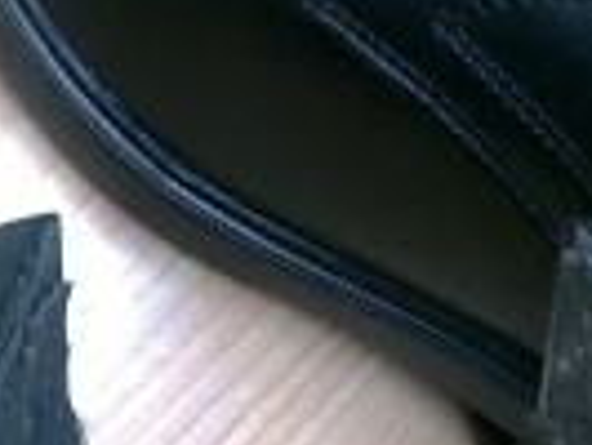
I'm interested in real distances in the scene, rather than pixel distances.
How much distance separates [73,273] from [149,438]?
3.2 cm

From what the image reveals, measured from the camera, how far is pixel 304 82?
0.485 ft

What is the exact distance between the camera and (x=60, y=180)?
6.94 inches

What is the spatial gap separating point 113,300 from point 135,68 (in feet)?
0.133

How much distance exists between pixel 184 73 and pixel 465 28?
4.9cm

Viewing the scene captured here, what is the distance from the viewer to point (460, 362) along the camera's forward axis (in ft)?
0.536

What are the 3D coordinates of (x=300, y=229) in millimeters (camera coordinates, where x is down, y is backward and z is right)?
(1, -165, 0)

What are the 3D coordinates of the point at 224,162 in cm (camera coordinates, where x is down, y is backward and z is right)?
(-1.0, -16.4, -1.2)

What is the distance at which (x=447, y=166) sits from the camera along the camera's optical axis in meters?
0.141

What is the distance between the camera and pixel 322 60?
0.145m

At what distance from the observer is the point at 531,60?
13.0 cm

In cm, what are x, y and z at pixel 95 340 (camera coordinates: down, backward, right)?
(2.1, -16.6, -3.5)

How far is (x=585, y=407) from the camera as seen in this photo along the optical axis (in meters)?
0.100

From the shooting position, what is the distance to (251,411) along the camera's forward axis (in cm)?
17.0

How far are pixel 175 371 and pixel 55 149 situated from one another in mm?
48

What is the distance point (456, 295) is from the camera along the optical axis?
0.155 m

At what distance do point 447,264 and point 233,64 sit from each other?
46 millimetres

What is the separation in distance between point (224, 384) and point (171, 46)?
59 mm
